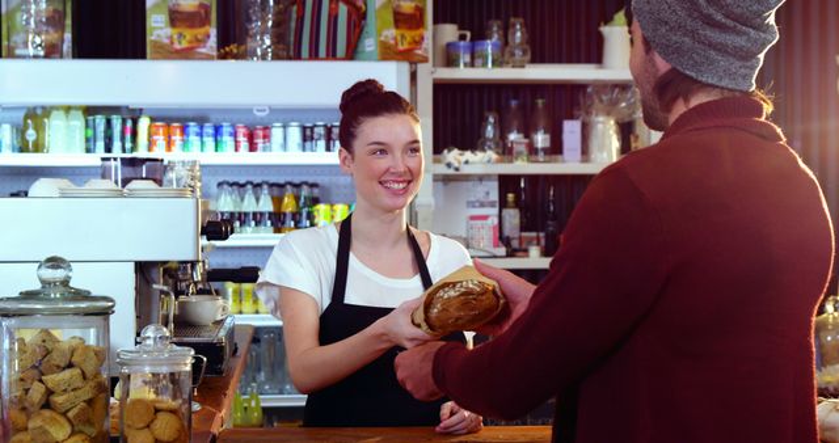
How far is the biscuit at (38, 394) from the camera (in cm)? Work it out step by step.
Endpoints: (37, 380), (37, 409)
True span: about 4.5 cm
Span in the image = 409 - 380 = 29 px
Focal length: about 1120 px
Depth = focal length * true span / span in the image = 1120 * 4.5 / 29 = 173.8 cm
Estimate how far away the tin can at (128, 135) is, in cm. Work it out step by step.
Endpoints: (129, 116), (129, 153)
True span: about 16.4 cm
Span in the image = 153 - 116 = 37 px
Depth = focal length * true span / span in the image = 1120 * 16.4 / 37 = 496.4 cm
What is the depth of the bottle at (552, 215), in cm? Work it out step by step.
Endpoints: (555, 186), (549, 255)
True span: about 35.5 cm
Span in the image = sqrt((555 - 549)^2 + (255 - 186)^2) = 69 px
Depth = focal length * true span / span in the image = 1120 * 35.5 / 69 = 576.2 cm
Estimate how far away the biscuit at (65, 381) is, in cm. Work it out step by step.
Endpoints: (45, 386), (82, 374)
True span: about 6.0 cm
Span in the image = sqrt((82 - 45)^2 + (386 - 374)^2) = 39 px
Depth = focal length * true span / span in the image = 1120 * 6.0 / 39 = 172.3 cm
